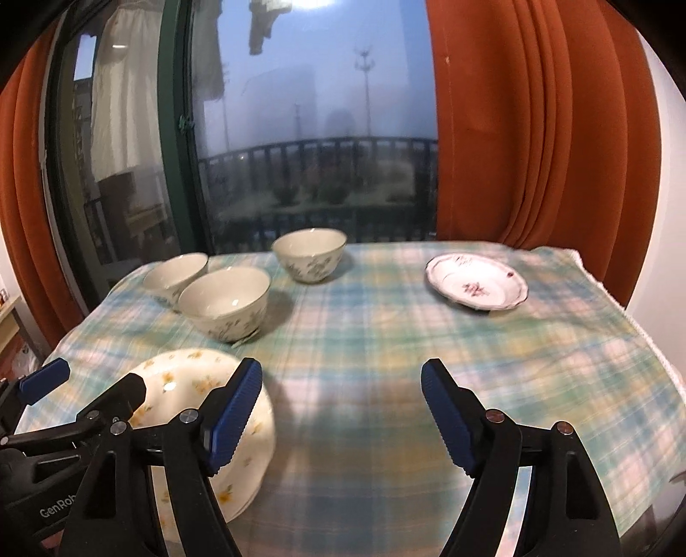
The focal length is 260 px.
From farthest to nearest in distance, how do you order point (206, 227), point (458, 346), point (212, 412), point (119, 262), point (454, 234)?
point (119, 262), point (206, 227), point (454, 234), point (458, 346), point (212, 412)

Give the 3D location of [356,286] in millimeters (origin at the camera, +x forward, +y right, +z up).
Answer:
(432, 25, 11)

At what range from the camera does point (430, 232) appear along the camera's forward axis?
0.727 m

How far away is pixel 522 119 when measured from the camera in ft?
1.080

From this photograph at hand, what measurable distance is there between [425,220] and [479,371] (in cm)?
54.4

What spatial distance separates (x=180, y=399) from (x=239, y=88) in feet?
2.406

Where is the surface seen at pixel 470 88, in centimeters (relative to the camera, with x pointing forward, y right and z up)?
(36.5, 26.1, 41.5)

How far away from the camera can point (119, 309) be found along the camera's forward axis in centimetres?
40.3

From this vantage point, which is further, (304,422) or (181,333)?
(181,333)

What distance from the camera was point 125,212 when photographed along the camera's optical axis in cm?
74.7

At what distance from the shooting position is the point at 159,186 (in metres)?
0.697

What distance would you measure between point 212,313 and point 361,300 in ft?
0.716

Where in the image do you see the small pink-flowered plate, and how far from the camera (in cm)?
[476, 281], 41.6 cm

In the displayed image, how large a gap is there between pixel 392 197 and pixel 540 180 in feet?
1.302

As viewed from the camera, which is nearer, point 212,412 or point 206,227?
point 212,412

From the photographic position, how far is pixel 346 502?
15.9cm

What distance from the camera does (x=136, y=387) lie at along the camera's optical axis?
10.3 centimetres

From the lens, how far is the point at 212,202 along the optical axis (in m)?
0.697
